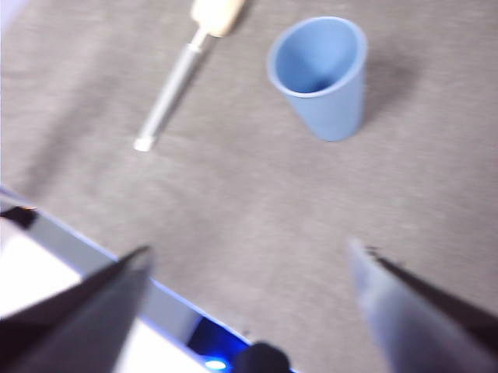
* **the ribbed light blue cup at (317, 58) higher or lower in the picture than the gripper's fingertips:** Higher
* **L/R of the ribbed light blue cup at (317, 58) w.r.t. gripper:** Right
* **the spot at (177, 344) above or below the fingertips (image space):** Below
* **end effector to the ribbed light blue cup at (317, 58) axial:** 11 inches
